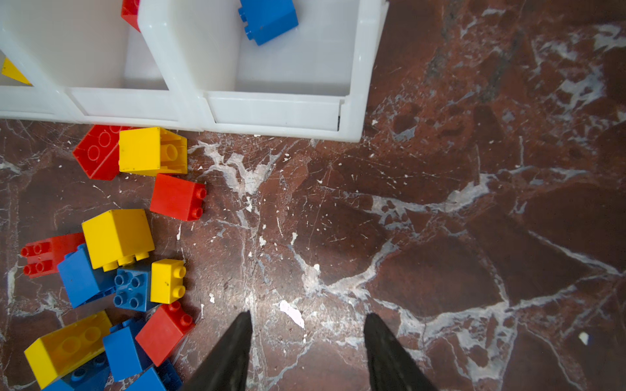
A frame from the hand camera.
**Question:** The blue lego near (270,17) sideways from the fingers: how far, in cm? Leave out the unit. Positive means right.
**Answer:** -3

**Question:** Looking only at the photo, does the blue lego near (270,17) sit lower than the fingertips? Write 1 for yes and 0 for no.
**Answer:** 0

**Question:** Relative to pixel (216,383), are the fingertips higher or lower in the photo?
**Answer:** higher

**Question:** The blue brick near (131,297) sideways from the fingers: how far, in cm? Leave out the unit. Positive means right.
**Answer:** -15

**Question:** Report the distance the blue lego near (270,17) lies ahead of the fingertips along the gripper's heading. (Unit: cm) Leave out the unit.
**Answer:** 15

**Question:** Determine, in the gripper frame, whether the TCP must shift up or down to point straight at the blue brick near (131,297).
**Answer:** down

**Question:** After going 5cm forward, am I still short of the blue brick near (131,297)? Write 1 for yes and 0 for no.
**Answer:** 1

